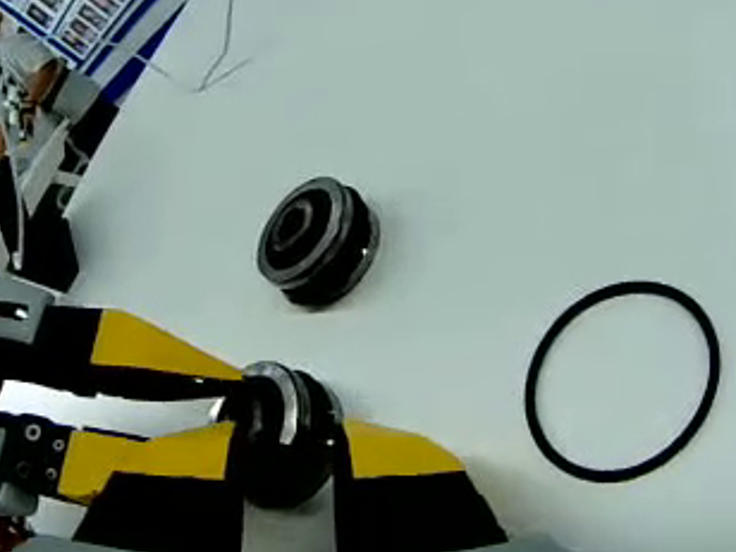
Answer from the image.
Operator: Find the distance between the spot at (407, 163) and the camera. In centimeters, please. Reply in plain English.
Robot: It's 17.7 centimetres away.
Operator: What's the spatial distance between the spot at (464, 87) and the spot at (407, 163) in centimeters? Reply in plain English.
Robot: They're about 3.6 centimetres apart.
Operator: Answer this for the image: the spot at (345, 68) closer to the camera than the spot at (598, 450)? Yes or no?
Robot: no
Operator: is the spot at (307, 68) nearer to camera compared to the spot at (82, 192)
Yes or no?
Robot: yes
Operator: How far are the spot at (307, 68) and the spot at (82, 192) from each other in centimeters? Reply in plain English.
Robot: Somewhere around 47.0 centimetres.
